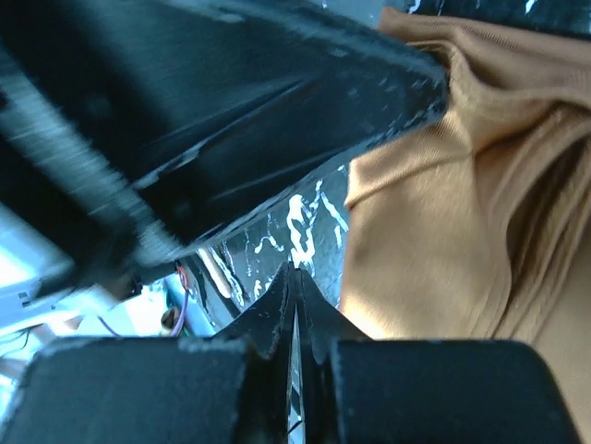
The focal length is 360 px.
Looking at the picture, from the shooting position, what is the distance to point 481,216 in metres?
0.105

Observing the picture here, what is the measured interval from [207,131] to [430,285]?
9.1 centimetres

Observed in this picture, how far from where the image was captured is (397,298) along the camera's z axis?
5.39 inches

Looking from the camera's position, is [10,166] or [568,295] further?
[568,295]

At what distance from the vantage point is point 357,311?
15.2cm

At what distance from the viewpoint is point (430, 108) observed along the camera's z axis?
9.2 cm

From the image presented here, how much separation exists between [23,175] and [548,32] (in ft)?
0.371

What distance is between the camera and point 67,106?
67 mm

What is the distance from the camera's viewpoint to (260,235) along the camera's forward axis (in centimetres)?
25.8

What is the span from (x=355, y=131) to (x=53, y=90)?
64 millimetres

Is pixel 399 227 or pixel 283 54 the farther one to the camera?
pixel 399 227

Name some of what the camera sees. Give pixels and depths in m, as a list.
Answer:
- napkin (434, 240): 0.120 m

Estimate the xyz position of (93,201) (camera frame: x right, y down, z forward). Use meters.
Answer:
(-0.046, -0.005, 0.079)

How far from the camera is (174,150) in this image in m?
0.082

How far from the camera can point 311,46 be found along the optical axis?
76 mm

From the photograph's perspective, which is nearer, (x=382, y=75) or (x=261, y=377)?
(x=261, y=377)

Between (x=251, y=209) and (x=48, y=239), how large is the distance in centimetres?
4.5

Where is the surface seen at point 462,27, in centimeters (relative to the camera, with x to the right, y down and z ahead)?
(4.1, -5.0, 9.0)
